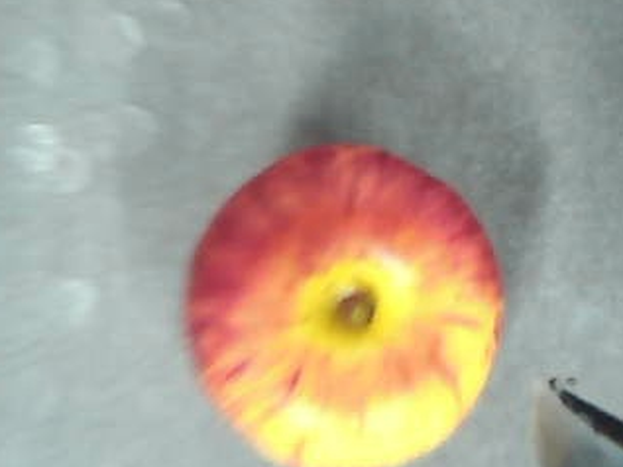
Quick one: depth of the apple seen at (346, 309)?

Around 0.187 m.

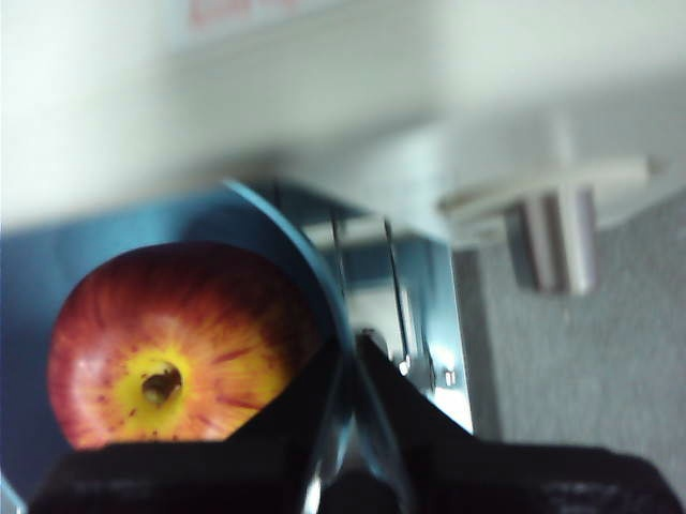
Quick one: depth of pixel (382, 475)?

Around 0.087 m.

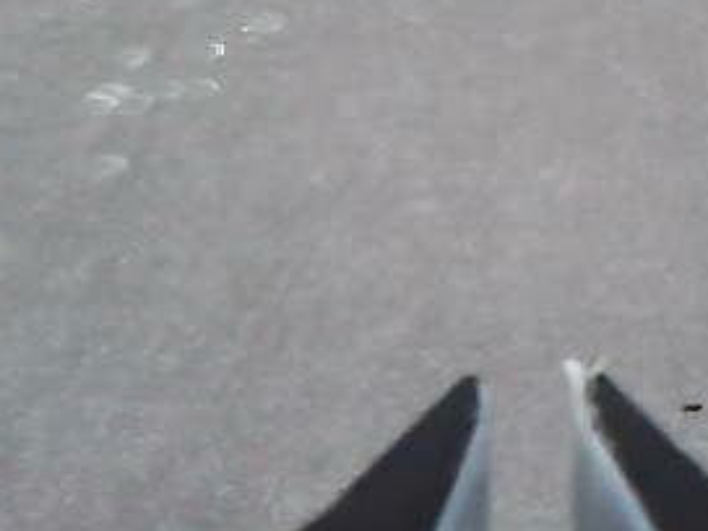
Quick one: depth of pixel (165, 209)?

Around 0.373 m.

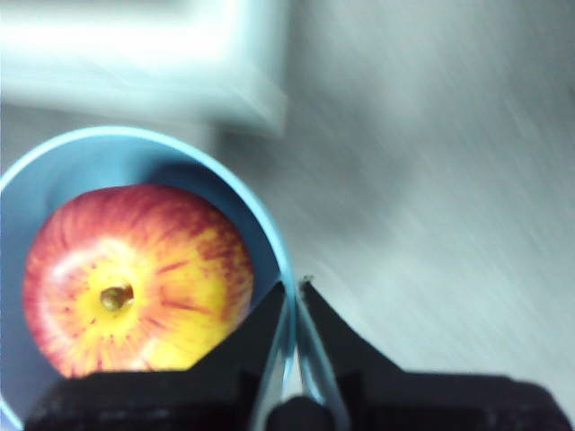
Quick one: depth of the apple seen at (138, 278)?

Around 0.131 m.

